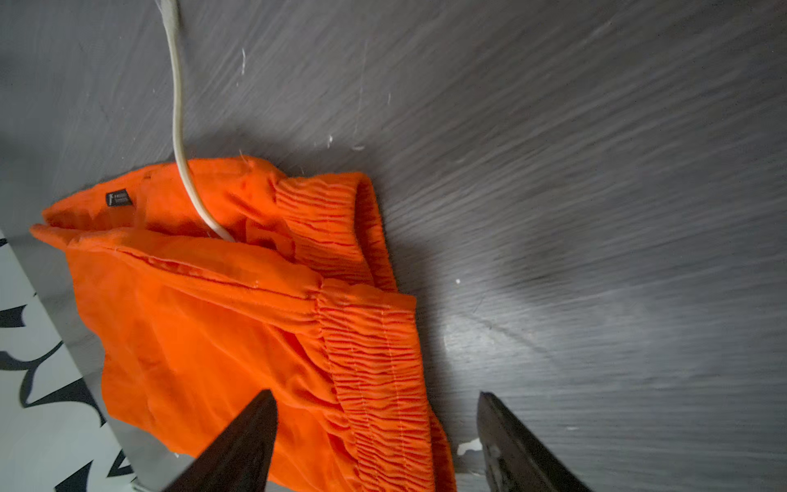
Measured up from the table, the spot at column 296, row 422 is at 2 cm.
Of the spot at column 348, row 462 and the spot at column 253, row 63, the spot at column 348, row 462 is higher.
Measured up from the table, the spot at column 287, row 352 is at 3 cm.
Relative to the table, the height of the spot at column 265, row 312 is 4 cm.
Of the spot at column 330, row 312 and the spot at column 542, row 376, the spot at column 330, row 312 is higher.
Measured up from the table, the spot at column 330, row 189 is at 2 cm.
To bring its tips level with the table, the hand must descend 6 cm.
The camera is 13 cm above the table.
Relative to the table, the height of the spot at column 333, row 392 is 3 cm.
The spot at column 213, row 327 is 3 cm above the table.
